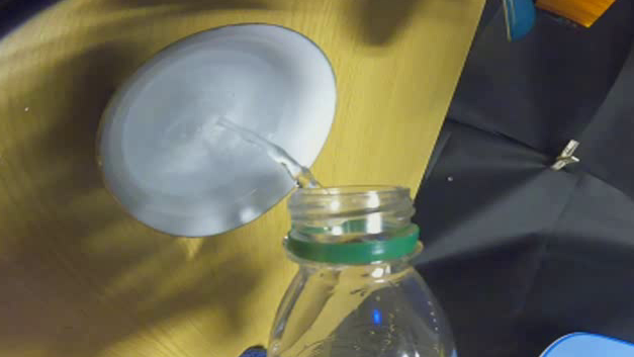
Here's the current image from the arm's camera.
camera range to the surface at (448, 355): 8 centimeters
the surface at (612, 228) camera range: 41 centimeters
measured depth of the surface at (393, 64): 27 centimeters
